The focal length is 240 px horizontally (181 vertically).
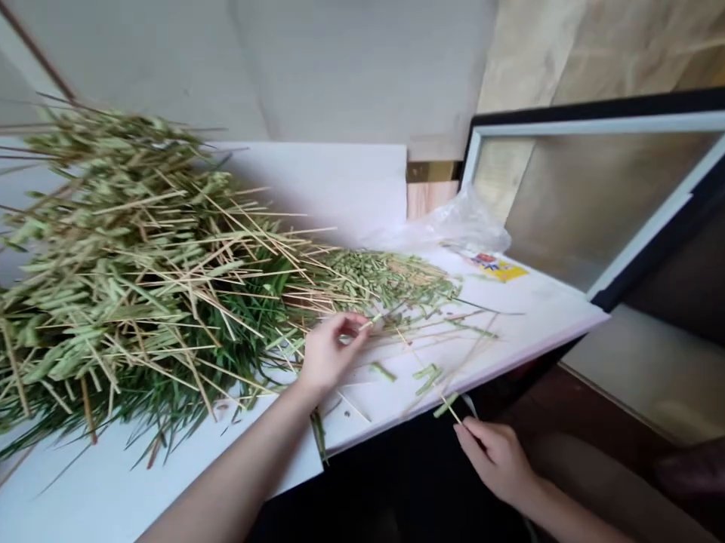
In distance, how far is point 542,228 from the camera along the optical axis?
62.6 centimetres

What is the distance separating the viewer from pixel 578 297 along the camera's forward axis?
451mm

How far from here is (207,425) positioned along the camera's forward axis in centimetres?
31.7

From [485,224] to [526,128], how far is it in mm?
328

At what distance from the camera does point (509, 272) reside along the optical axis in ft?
1.883

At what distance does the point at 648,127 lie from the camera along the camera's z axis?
1.690 ft

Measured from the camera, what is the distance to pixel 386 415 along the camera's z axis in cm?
29.8

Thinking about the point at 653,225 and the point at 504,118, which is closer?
the point at 653,225

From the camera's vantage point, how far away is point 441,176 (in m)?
0.900

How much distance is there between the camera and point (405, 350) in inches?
15.06

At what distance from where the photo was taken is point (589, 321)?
395 millimetres

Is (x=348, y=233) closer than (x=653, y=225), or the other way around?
(x=653, y=225)

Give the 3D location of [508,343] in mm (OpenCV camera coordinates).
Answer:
(247, 163, 369)

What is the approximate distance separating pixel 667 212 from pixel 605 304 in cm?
24.2

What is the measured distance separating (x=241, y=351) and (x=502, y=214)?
2.334 ft

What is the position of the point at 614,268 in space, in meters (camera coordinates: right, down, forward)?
(0.473, -0.008, 0.384)

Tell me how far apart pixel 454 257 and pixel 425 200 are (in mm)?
267

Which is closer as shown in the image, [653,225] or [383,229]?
[653,225]

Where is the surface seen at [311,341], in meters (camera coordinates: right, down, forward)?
(-0.060, 0.115, 0.308)

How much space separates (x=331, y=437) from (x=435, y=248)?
63.0cm

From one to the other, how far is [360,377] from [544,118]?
2.763ft
